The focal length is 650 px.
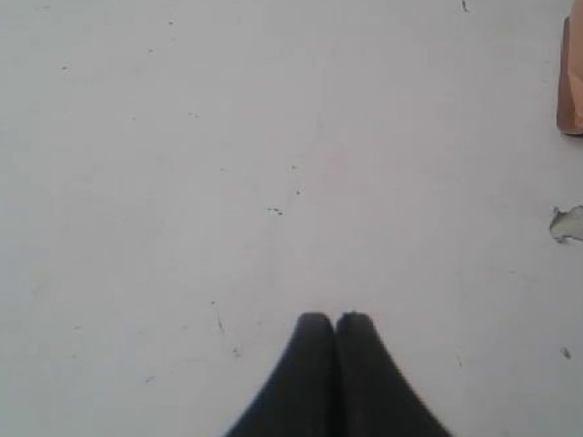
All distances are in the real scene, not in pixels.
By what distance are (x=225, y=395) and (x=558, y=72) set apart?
26.3cm

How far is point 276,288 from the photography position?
0.283 metres

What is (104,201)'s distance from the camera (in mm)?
334

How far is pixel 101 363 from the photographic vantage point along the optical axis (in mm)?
267

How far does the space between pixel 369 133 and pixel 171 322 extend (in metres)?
0.147

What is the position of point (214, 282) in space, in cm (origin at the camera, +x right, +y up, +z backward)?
(-3.3, -2.8, -28.9)

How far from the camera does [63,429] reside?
24.8 cm

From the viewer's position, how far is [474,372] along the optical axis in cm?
24.4

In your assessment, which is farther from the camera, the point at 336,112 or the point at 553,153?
the point at 336,112

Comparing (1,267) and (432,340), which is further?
(1,267)

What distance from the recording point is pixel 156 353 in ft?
0.875

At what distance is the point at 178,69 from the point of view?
16.20 inches

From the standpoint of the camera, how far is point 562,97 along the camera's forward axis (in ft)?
1.066

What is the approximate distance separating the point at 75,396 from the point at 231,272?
3.07 inches

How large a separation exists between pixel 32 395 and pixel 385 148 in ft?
0.647

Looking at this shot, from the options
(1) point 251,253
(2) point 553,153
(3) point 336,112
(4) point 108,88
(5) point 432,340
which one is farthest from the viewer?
(4) point 108,88

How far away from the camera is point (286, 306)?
0.276 meters

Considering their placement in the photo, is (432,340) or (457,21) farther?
(457,21)

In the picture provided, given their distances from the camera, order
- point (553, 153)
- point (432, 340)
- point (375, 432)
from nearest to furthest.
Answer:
point (375, 432)
point (432, 340)
point (553, 153)

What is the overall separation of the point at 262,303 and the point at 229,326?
17 millimetres

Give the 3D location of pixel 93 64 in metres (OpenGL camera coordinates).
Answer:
(-0.127, 0.099, -0.425)

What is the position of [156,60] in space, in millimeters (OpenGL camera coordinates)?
(-87, 102, -421)

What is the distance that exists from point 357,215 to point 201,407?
113 mm
